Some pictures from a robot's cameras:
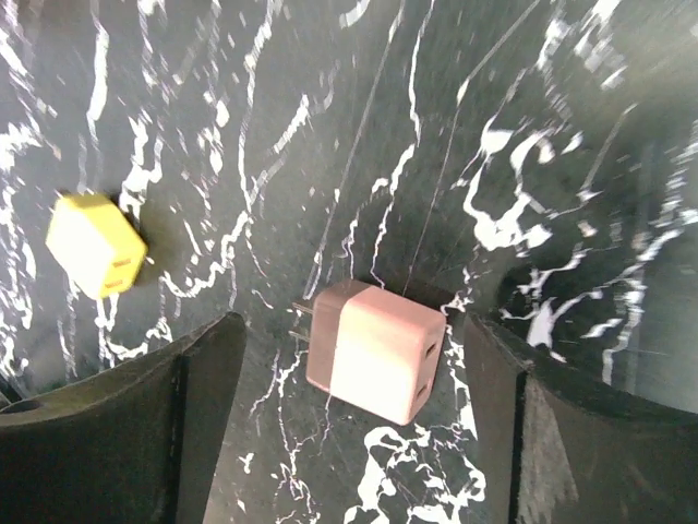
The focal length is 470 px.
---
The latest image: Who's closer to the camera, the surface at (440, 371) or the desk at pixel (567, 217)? desk at pixel (567, 217)
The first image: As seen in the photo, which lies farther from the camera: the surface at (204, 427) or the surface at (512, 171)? surface at (512, 171)
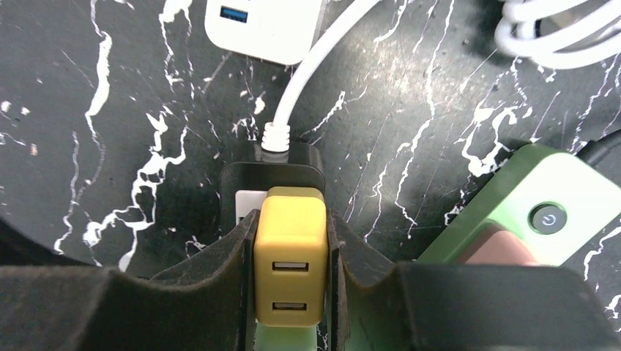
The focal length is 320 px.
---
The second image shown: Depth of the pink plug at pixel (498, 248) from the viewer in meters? 0.144
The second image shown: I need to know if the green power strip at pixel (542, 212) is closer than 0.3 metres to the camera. yes
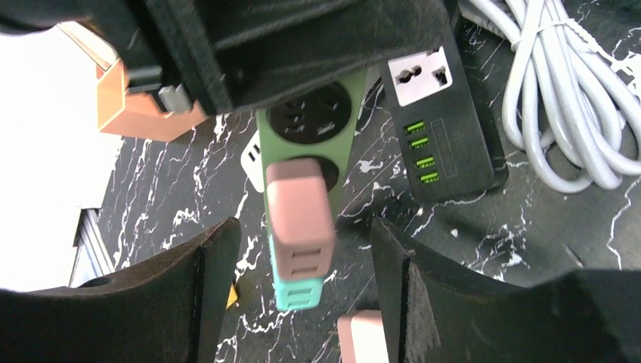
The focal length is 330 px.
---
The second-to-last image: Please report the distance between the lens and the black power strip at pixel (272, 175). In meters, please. 0.143
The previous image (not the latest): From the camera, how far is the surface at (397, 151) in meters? 0.185
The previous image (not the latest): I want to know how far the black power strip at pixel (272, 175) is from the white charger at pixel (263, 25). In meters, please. 0.084
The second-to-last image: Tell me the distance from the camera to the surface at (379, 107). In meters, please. 0.178
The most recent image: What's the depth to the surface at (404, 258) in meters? 0.094
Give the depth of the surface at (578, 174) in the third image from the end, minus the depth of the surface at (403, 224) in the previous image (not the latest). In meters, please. -0.058
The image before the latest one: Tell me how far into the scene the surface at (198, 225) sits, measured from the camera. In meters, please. 0.208
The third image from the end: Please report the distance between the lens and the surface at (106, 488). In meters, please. 0.074
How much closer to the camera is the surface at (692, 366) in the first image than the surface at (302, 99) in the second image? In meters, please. 0.044
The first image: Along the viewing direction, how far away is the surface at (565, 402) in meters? 0.074
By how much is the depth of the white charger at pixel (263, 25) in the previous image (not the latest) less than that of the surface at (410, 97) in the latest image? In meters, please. 0.031
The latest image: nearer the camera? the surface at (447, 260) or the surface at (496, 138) surface at (447, 260)
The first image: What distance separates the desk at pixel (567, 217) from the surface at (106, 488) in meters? 0.137
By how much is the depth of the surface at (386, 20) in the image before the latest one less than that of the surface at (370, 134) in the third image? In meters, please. 0.094
